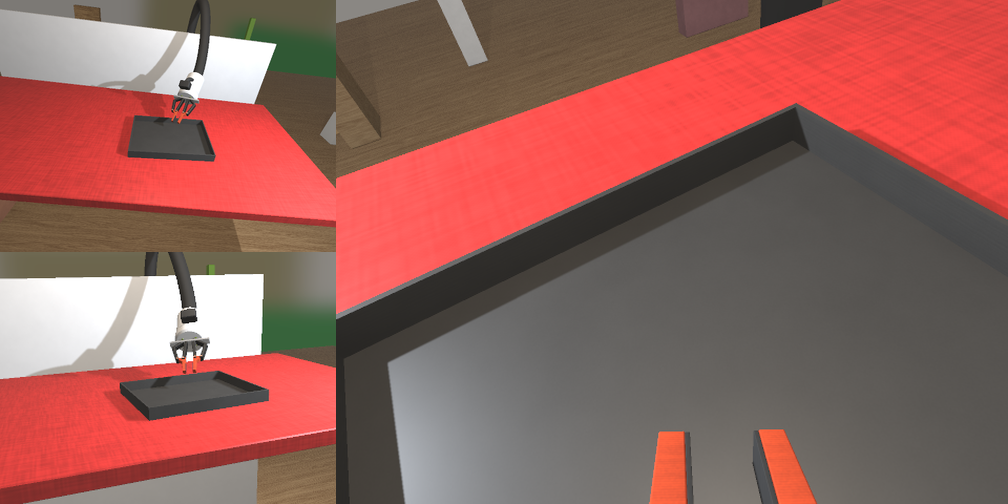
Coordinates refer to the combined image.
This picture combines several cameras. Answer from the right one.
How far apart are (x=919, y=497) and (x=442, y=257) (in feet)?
0.79

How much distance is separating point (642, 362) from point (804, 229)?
0.10 metres

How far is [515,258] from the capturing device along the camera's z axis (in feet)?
0.71

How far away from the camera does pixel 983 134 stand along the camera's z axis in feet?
0.83

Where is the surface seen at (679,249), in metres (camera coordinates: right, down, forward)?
(0.004, -0.001, 0.219)

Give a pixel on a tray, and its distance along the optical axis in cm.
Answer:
(697, 338), 18.3 cm

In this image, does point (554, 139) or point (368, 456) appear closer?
point (368, 456)

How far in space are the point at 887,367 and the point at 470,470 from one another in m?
0.16

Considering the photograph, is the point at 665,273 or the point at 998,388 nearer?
the point at 998,388

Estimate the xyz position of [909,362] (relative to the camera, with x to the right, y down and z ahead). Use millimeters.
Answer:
(89, 41, 165)

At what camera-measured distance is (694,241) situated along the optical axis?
222mm

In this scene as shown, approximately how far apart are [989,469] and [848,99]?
23.4 centimetres

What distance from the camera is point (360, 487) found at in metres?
0.16

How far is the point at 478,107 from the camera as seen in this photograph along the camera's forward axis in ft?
7.12

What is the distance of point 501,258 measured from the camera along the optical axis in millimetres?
211

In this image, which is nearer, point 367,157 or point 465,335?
point 465,335

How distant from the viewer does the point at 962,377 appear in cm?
15.8

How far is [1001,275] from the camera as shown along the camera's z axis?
185 mm
